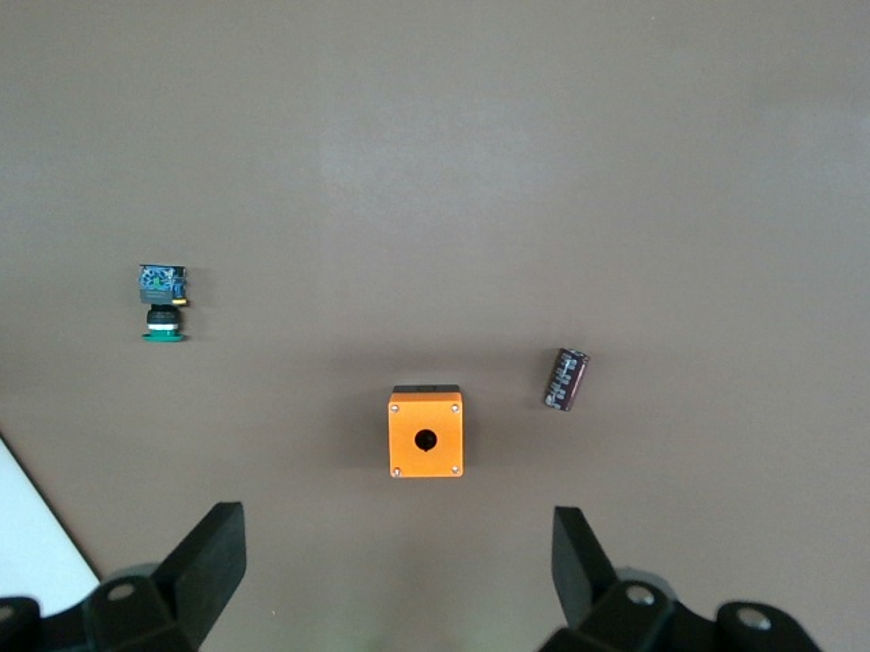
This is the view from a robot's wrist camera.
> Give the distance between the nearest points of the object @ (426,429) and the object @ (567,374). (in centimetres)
8.9
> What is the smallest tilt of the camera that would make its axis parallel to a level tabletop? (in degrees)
80
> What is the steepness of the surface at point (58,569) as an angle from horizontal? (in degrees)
84
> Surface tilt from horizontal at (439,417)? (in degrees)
2
